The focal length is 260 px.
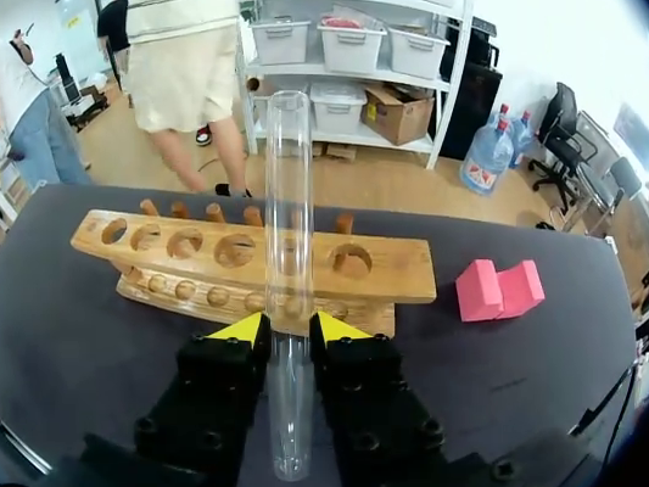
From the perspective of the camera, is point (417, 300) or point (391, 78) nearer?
point (417, 300)

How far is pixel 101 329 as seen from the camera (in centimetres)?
16.2

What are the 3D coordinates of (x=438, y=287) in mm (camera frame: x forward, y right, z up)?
(216, 104, -42)

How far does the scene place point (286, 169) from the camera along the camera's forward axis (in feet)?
0.34

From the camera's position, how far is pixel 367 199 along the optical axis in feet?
4.36

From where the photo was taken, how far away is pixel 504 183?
1498 millimetres

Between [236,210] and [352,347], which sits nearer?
[352,347]

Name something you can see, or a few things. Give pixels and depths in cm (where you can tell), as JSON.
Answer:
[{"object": "pink block", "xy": [494, 291], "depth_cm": 17.3}, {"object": "wooden rack", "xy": [252, 261], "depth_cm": 12.5}, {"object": "clear glass test tube", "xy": [289, 180]}]

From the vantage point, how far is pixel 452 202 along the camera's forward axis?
1349 mm

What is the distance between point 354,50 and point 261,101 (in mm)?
604

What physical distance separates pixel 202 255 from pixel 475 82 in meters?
1.66

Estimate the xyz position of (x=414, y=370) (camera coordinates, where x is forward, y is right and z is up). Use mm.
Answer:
(174, 72, -99)

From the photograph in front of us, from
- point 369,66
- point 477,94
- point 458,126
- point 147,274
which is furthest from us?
point 458,126

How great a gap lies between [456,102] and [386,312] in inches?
61.86

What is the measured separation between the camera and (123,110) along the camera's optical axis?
2.08 metres

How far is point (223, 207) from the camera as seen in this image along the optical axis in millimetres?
255

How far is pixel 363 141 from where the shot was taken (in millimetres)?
1385

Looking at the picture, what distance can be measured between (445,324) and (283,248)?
166 millimetres
